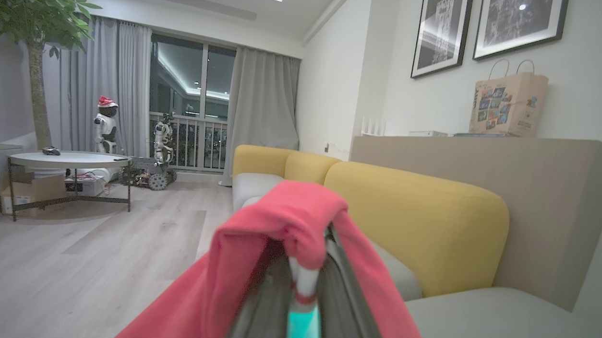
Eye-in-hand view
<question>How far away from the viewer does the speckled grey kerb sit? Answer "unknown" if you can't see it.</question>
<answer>unknown</answer>
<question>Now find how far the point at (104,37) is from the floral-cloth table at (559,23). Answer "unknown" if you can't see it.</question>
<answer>unknown</answer>
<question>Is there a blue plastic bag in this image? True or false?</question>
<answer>false</answer>
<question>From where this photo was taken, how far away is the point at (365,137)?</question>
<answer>1.86 m</answer>
